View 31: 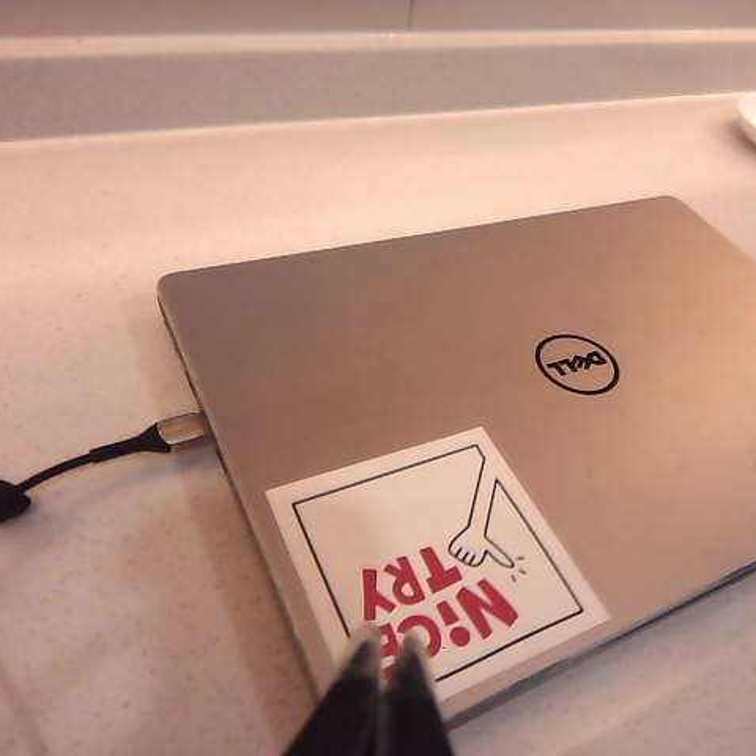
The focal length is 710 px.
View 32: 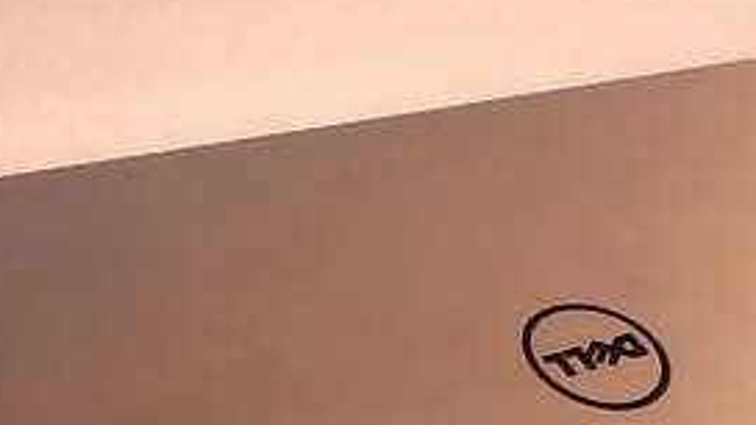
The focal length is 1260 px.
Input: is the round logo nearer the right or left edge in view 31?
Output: Right
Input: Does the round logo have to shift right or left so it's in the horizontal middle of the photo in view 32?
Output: Left
